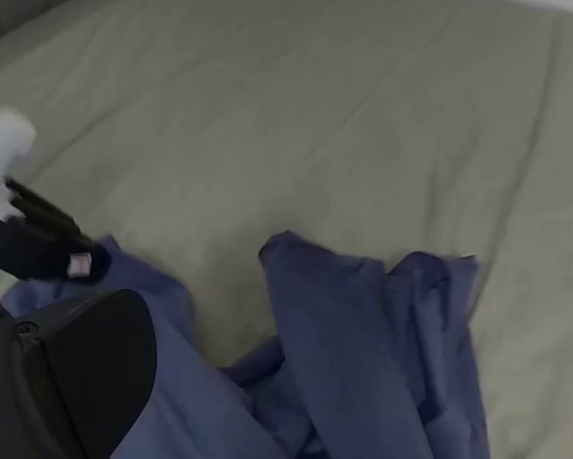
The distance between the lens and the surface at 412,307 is 0.282 m.
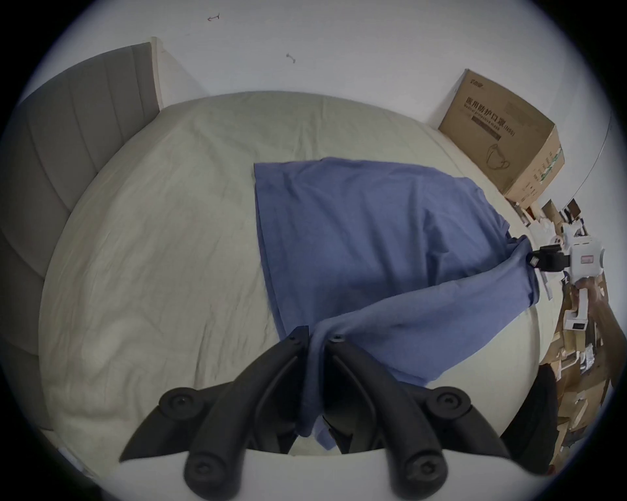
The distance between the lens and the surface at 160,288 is 0.144 m.
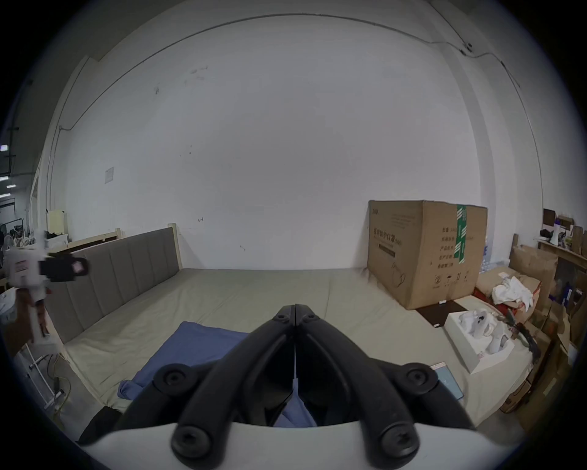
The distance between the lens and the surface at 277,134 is 1.079 m.
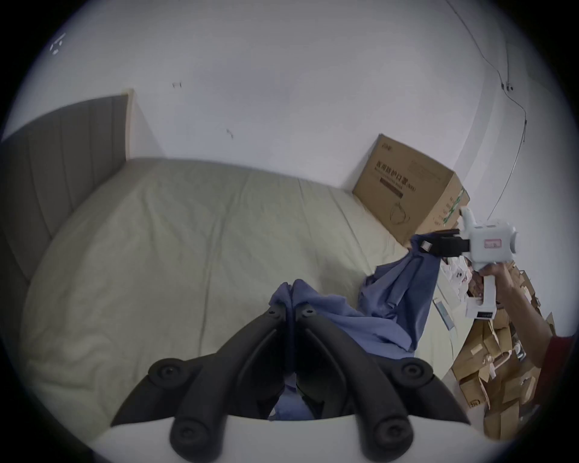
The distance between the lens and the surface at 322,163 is 1.015 m.
